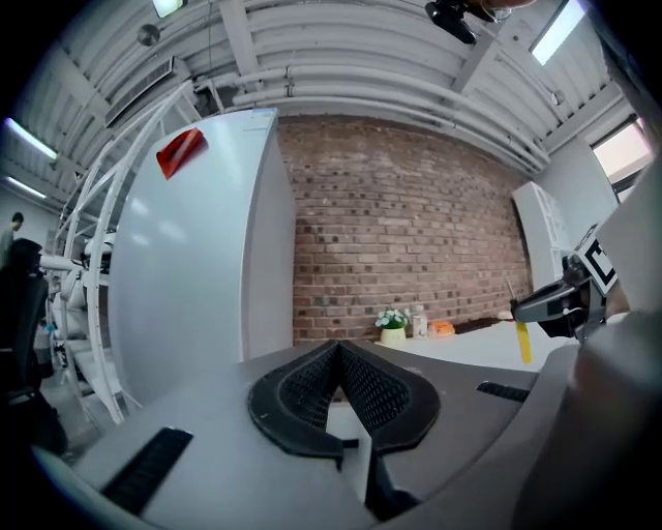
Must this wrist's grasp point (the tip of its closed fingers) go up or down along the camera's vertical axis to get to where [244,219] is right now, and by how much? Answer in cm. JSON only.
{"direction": "up", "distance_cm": 13.3}

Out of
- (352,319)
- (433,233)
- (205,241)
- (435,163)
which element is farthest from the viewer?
(435,163)

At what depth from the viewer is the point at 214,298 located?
0.752 ft

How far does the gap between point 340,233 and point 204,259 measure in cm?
73.3

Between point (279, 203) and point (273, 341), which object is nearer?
point (273, 341)

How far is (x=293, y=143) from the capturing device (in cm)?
100.5

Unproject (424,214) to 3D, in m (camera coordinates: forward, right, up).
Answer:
(0.948, 0.602, 0.329)

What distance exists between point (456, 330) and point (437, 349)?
0.991ft

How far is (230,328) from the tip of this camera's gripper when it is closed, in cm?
22.4

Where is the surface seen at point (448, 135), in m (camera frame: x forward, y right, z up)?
(1.139, 1.180, 1.342)

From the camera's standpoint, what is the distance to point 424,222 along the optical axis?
0.938 meters

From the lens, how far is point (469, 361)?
0.417 metres

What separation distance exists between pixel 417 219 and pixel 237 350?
1.094 metres

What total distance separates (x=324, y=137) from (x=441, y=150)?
105.0 cm

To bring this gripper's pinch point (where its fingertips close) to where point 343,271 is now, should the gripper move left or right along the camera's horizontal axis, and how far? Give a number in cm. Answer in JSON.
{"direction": "right", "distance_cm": 4.1}

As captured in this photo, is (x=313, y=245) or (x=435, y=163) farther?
(x=435, y=163)

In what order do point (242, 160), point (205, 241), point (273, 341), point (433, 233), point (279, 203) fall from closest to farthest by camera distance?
1. point (205, 241)
2. point (242, 160)
3. point (273, 341)
4. point (279, 203)
5. point (433, 233)

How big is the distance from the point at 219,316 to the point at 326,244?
702 mm

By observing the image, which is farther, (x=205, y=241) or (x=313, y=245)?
(x=313, y=245)

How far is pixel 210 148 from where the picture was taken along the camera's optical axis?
273 millimetres

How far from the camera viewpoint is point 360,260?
877 mm

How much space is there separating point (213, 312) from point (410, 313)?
908 millimetres

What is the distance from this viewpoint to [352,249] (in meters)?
0.885

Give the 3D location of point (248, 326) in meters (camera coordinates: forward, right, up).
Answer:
(0.259, -0.161, -0.118)

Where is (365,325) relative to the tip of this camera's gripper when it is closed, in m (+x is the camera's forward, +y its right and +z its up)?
(0.709, 0.159, -0.288)

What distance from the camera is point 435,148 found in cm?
107.7

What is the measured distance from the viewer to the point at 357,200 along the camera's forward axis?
3.080 ft
